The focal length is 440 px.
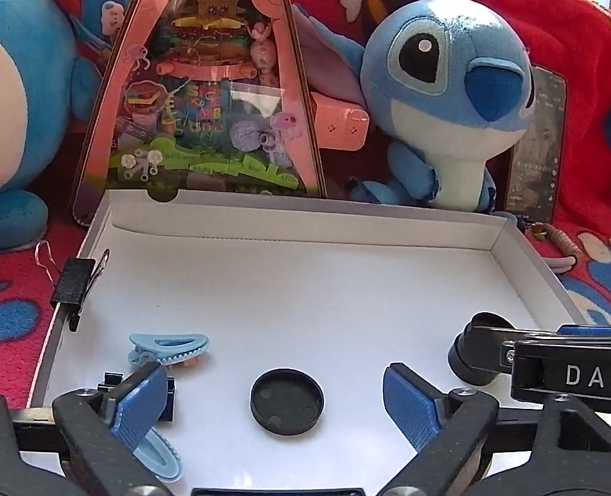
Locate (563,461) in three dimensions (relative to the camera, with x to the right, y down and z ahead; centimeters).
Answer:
(4.7, 3.7, 6.3)

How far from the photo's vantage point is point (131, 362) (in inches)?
7.59

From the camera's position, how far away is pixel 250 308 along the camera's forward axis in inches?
9.63

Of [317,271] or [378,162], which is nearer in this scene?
[317,271]

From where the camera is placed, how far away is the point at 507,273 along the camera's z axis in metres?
0.32

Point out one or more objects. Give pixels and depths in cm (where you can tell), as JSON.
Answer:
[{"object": "black binder clip", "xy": [169, 401]}, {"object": "white shallow box", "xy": [305, 229], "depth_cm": 29.9}, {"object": "pink triangular toy house", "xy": [210, 66], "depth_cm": 25.3}, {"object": "flat black round lid", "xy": [287, 402], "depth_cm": 19.5}]

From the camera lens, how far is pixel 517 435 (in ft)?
0.28

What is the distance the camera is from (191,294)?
0.24m

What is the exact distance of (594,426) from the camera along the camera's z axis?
7.7 cm

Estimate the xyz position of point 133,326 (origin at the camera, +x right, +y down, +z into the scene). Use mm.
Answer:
(-88, 40, 214)

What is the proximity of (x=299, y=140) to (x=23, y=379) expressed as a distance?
20.9cm

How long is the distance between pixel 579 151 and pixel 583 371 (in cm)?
39.3

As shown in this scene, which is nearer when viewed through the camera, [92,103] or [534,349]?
[534,349]

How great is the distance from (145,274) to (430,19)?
0.25m

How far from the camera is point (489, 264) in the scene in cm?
32.7

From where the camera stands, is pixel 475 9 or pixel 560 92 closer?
pixel 475 9

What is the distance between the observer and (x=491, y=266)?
32.6 cm

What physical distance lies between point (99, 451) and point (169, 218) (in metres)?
0.22
